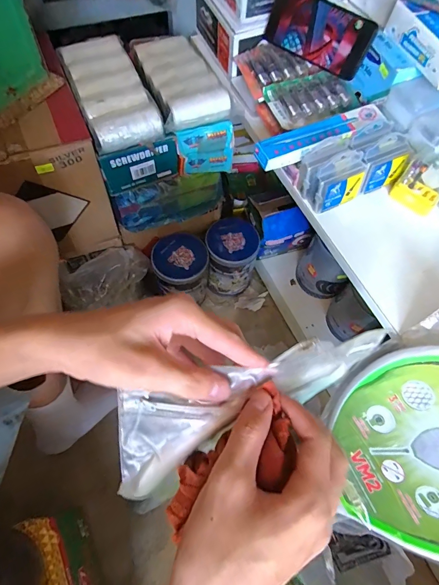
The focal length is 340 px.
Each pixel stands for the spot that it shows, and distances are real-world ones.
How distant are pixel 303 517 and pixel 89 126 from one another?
1.642 ft

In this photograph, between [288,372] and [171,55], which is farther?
[171,55]

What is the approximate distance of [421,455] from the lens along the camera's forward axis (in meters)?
0.40

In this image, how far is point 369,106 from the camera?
522 mm

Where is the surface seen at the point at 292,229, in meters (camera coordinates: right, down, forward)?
(0.151, -0.131, 0.711)

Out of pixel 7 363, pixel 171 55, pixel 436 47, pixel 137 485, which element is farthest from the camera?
pixel 171 55

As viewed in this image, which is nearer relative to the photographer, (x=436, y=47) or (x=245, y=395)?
(x=245, y=395)

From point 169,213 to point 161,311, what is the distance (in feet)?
1.51

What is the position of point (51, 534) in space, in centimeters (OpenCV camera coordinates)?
(-22.0, 31.6, 44.9)

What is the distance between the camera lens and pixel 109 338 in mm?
220

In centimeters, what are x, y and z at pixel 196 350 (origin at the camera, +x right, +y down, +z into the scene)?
(-1.9, 4.7, 28.1)

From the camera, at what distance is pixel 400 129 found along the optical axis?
1.604ft

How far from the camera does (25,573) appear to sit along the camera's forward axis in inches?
16.52

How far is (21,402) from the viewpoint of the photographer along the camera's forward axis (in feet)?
1.28

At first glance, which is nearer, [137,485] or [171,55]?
[137,485]

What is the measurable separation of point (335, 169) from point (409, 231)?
170 mm

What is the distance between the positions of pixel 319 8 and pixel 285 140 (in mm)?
215

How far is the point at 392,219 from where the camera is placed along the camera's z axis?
538mm

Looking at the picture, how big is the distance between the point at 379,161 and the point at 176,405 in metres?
0.43

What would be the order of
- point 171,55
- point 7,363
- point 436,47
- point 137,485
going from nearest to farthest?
point 7,363, point 137,485, point 436,47, point 171,55

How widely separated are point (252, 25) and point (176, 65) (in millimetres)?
139

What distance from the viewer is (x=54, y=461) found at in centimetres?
68.8

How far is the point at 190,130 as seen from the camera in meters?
0.52
